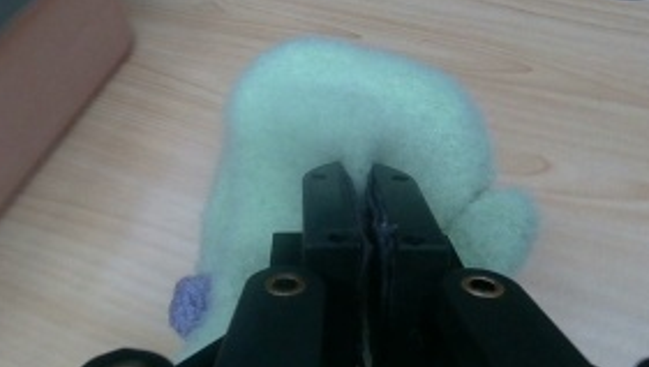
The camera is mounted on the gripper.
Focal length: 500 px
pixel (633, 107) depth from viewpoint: 26.4 cm
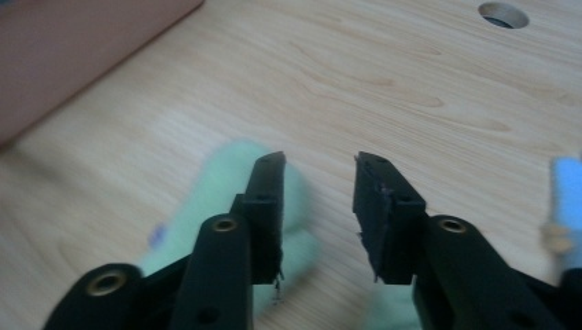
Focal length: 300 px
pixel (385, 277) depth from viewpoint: 7.9 cm
